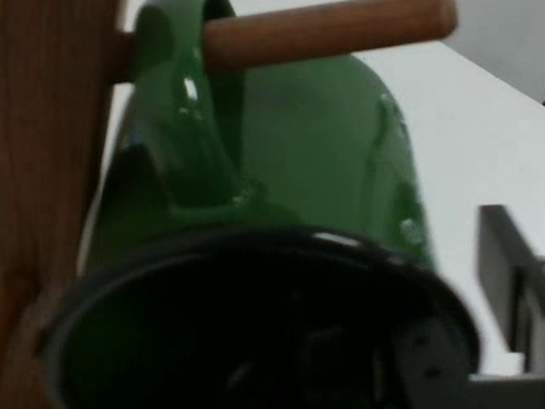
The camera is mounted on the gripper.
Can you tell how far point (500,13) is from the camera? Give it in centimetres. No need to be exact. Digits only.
102

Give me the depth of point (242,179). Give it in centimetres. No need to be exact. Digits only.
14

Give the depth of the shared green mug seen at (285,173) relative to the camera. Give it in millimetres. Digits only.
147

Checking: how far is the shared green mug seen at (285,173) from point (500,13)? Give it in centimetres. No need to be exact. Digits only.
95

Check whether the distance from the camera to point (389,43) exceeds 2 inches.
Yes.

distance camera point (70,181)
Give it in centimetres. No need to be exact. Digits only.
16

